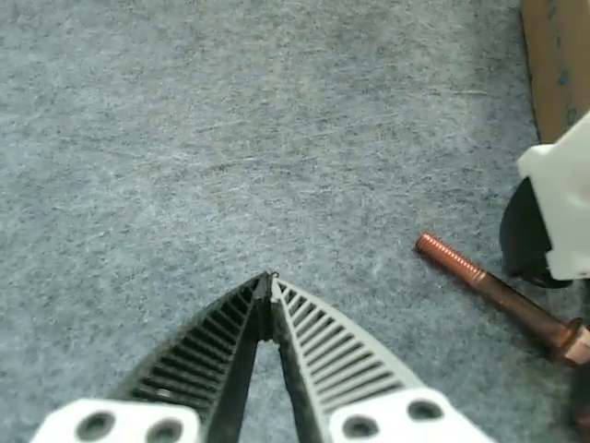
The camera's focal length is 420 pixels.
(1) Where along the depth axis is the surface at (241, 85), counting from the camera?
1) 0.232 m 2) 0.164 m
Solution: 1
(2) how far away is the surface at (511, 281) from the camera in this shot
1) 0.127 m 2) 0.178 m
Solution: 2
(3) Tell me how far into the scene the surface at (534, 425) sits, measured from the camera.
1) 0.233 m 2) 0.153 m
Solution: 2
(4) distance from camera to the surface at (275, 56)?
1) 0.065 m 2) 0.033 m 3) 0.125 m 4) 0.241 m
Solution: 4
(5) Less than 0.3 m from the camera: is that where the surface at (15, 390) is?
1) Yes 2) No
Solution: 1
